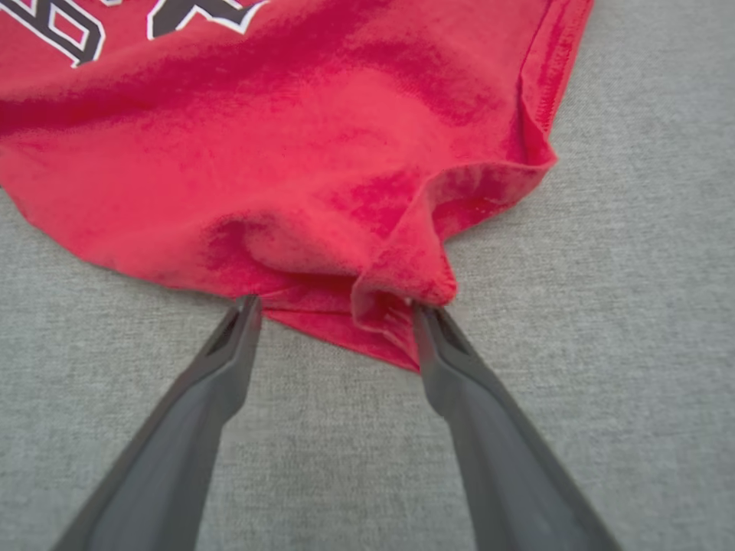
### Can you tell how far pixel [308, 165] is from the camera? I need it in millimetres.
about 138 millimetres

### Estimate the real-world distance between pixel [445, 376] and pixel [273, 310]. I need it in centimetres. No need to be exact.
about 6 centimetres

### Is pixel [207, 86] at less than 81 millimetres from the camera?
no

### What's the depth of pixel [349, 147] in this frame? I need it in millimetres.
about 137 millimetres

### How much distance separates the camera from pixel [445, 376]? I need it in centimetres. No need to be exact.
about 8 centimetres

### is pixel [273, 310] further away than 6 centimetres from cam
yes

